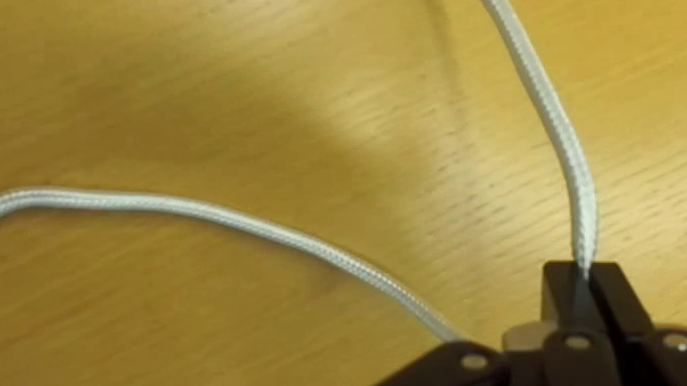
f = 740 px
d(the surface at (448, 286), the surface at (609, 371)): 16.9 cm
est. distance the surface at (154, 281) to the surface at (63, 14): 9.2 cm
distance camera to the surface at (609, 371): 11.3 cm
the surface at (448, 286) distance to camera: 28.2 cm
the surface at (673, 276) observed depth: 28.5 cm
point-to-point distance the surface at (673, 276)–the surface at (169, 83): 20.4 cm
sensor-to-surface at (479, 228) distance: 27.8 cm
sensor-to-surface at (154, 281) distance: 26.9 cm
